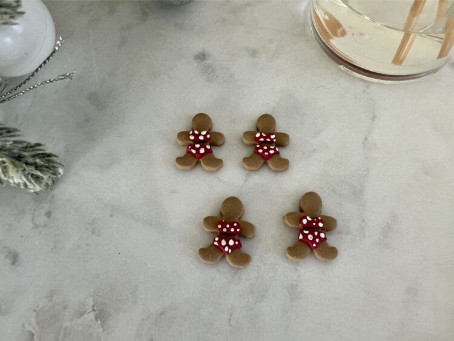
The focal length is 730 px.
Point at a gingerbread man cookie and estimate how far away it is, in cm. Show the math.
Pixel: (227, 235)
Endpoints: (217, 262), (234, 197)
Size in pixels = √((234 − 217)² + (262 − 197)²) = 67 px
Real size ≈ 2.3 cm
Depth = focal length × real size / size in pixels = 730 × 2.3 / 67 = 25.1 cm
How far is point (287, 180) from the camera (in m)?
0.262
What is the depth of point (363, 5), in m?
0.259
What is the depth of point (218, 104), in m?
0.274
